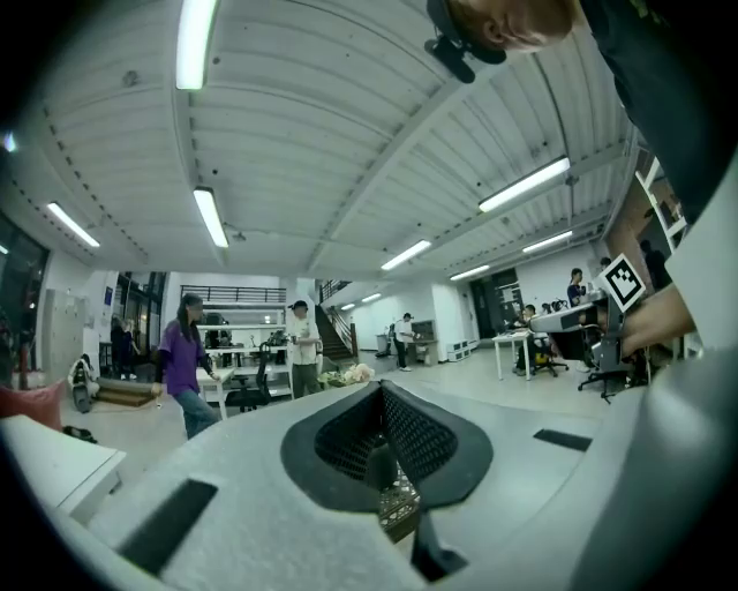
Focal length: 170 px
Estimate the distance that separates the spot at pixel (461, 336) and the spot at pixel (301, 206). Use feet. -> 18.6
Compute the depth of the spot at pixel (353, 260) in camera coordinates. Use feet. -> 13.5
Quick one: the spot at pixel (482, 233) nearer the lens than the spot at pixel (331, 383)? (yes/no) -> No
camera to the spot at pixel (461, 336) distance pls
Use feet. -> 17.5
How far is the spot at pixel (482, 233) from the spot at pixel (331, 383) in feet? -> 13.4
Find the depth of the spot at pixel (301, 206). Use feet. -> 7.0
